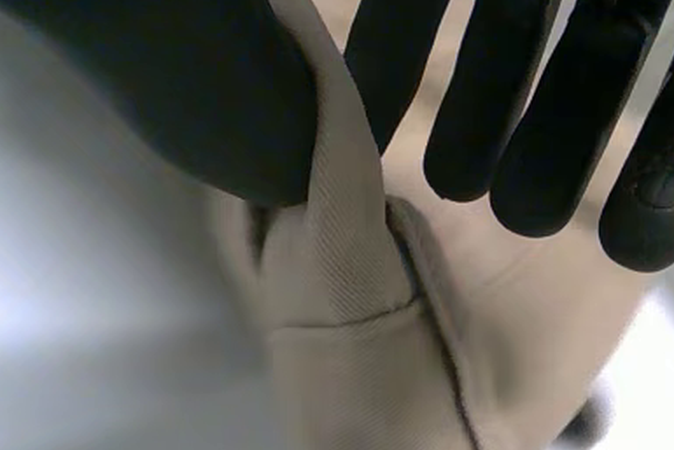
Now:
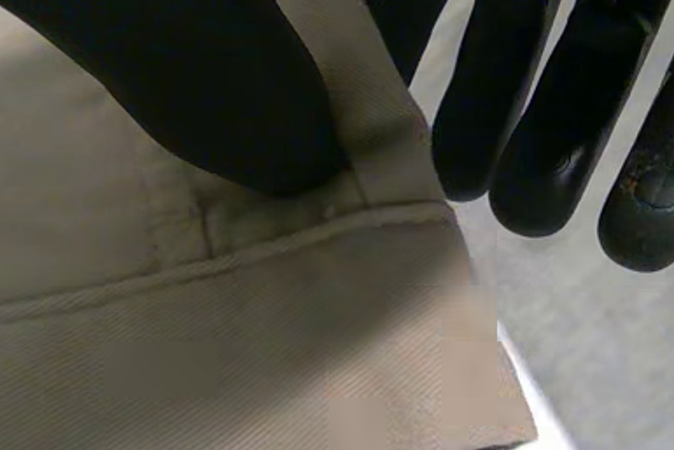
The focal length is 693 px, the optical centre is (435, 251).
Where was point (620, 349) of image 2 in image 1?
out of view
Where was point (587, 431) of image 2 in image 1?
out of view
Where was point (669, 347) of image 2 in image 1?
out of view
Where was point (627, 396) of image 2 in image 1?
out of view
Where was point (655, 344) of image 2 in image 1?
out of view
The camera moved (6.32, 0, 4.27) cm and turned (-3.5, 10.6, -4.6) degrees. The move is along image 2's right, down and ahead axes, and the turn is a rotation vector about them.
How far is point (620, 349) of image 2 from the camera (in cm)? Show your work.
In image 1: out of view, so can't triangulate
Depth by eye ≈ 56.5 cm
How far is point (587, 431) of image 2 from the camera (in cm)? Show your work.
In image 1: out of view, so can't triangulate
Depth by eye ≈ 57.9 cm
